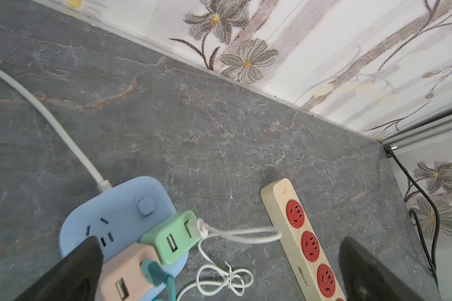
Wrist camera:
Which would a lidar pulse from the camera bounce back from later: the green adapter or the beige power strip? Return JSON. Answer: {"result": "the beige power strip"}
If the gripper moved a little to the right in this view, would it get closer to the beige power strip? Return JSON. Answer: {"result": "yes"}
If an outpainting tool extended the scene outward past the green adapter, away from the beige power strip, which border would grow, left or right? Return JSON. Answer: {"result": "left"}
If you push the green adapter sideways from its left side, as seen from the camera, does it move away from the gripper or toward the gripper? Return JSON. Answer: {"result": "toward the gripper"}
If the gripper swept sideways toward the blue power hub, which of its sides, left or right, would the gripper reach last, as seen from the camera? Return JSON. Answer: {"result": "left"}
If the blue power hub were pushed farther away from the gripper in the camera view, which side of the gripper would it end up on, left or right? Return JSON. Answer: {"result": "left"}
